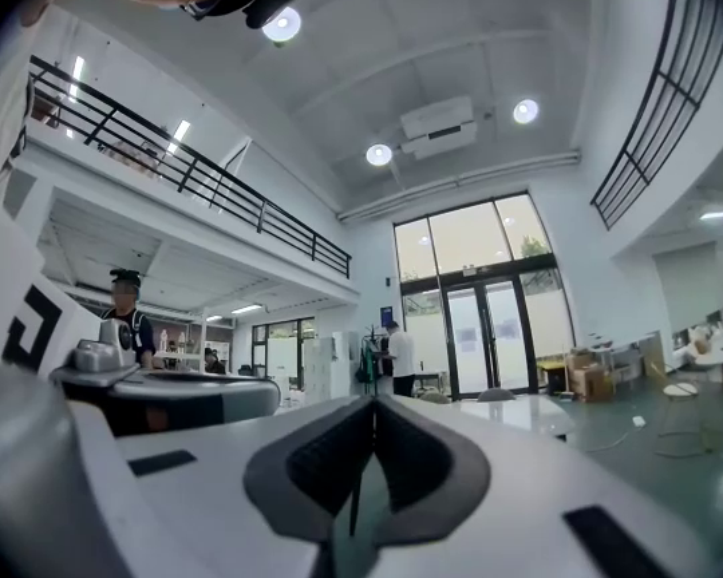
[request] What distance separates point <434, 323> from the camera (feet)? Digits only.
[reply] 14.0
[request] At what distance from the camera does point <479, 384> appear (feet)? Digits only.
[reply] 11.5
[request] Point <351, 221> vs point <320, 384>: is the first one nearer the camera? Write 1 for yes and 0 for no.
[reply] 0
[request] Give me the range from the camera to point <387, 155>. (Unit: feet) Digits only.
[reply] 12.5
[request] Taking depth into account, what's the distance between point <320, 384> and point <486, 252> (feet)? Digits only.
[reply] 16.0
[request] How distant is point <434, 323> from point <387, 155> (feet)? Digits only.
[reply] 12.4
